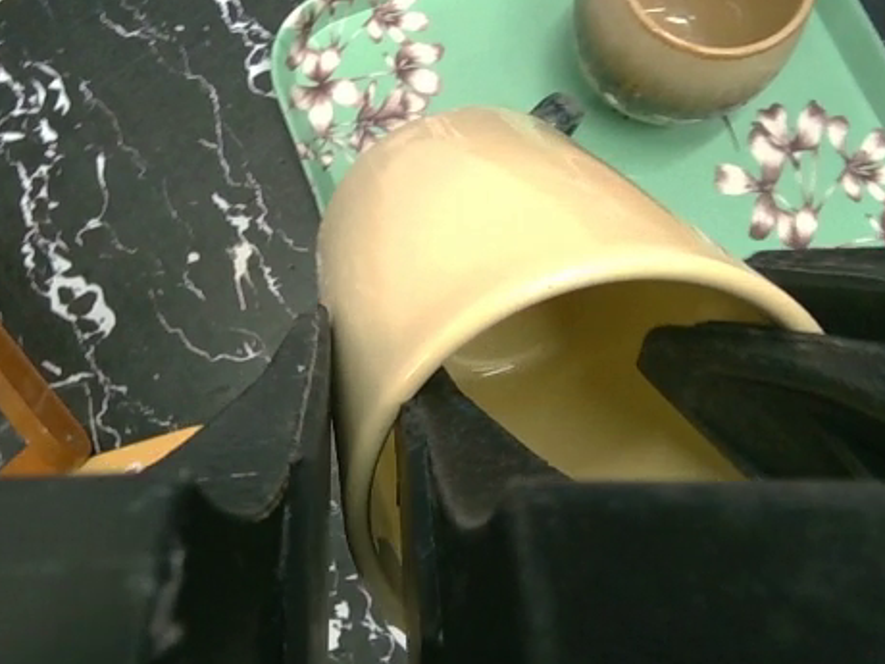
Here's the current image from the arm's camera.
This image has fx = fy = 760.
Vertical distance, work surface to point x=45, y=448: 38 mm
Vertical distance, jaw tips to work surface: 237 mm
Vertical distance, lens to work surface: 387 mm
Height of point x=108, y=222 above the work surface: 0 mm
